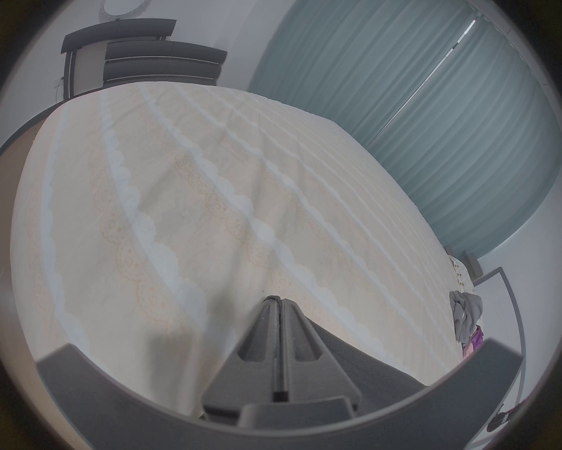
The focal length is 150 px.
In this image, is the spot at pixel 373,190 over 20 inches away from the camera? no
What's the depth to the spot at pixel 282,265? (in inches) 4.9 inches
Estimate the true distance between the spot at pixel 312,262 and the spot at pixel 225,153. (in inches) 6.2 inches
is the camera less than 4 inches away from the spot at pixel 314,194 no
